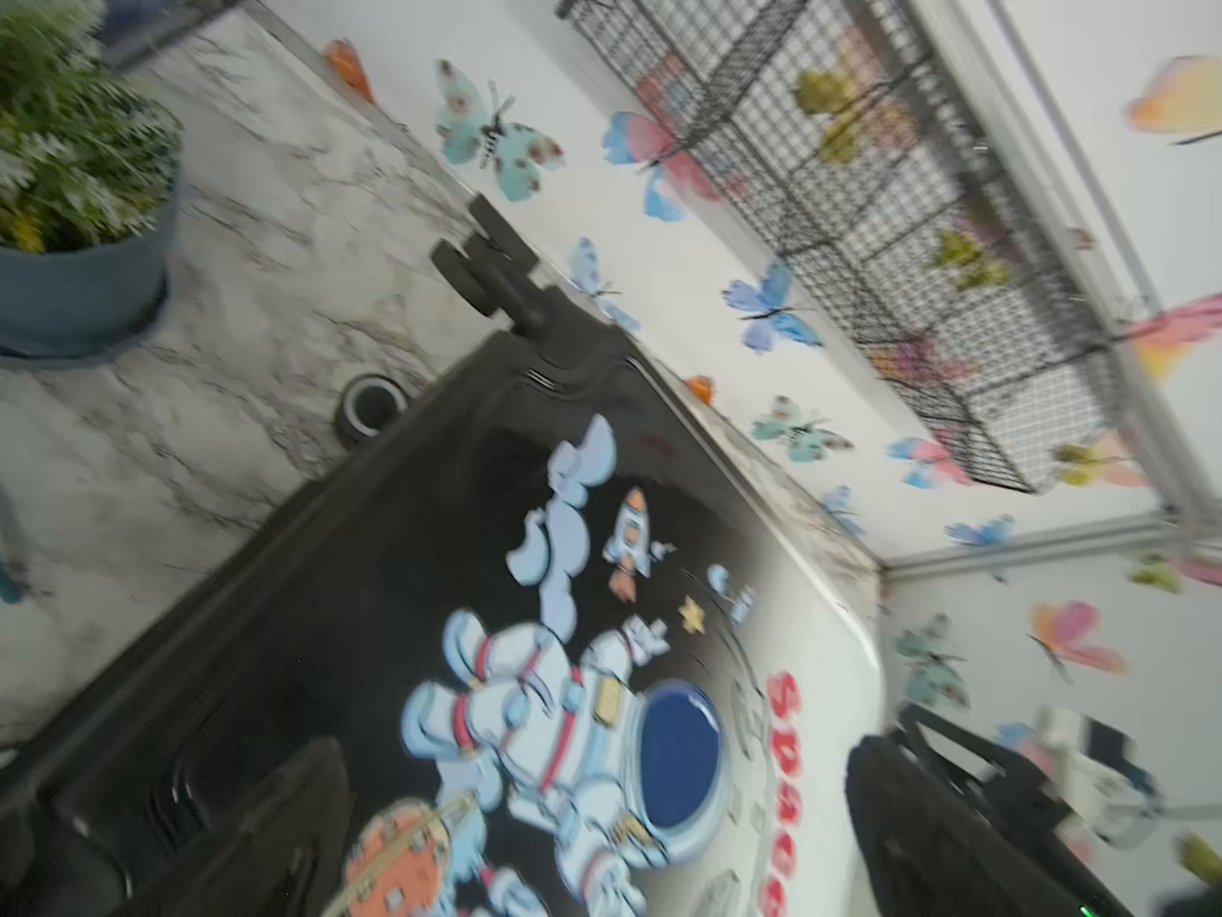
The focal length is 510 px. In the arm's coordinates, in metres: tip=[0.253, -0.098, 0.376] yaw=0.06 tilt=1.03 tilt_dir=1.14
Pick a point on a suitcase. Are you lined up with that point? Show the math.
Suitcase: at (353, 602)
Where the gripper would land if lowered vertically: (364, 725)
Offset right in the image: about -0.011 m
Offset up in the image: about 0.041 m
Image right, in the arm's axes = (cos(yaw), sin(yaw)) = (cos(0.06), sin(0.06)) = (0.998, 0.060)
Image up, in the arm's axes = (-sin(yaw), cos(yaw)) = (-0.060, 0.998)
Move = offset right * image right + offset up * image up = -0.011 * (0.998, 0.060) + 0.041 * (-0.060, 0.998) = (-0.013, 0.040) m
New position = tip + move = (0.253, -0.098) + (-0.013, 0.040) = (0.240, -0.058) m
Length of the move = sqrt((-0.013)^2 + 0.040^2) = 0.042 m
Lined up (within 0.02 m)? 0.042 >= 0.02, so no
